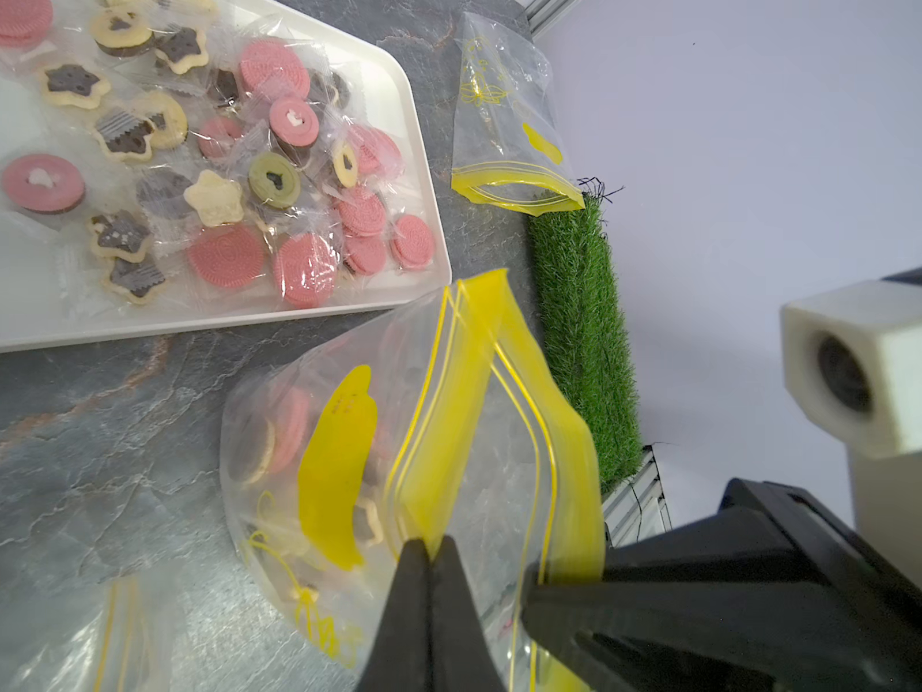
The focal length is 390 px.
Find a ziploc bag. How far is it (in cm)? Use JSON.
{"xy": [509, 150], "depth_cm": 41.9}
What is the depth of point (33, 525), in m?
0.18
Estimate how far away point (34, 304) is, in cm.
19.0
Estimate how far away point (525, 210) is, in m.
0.47
